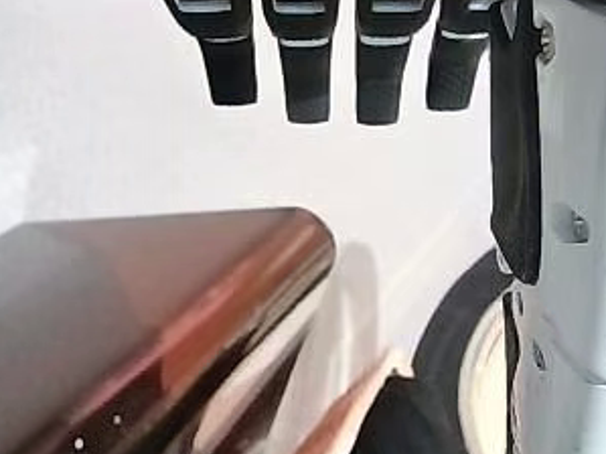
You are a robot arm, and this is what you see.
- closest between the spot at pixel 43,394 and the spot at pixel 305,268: The spot at pixel 43,394.
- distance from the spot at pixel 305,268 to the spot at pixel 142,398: 120mm.
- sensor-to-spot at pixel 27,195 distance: 611mm.
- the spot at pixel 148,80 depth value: 726mm.
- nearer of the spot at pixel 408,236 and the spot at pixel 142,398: The spot at pixel 142,398.
